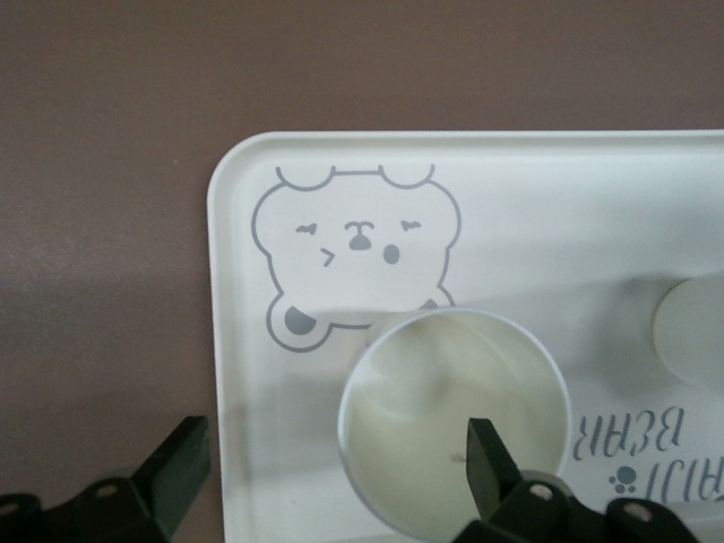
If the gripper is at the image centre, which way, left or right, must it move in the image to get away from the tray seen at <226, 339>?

right

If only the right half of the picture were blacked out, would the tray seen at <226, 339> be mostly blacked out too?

no

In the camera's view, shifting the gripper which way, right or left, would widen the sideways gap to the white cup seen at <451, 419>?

left

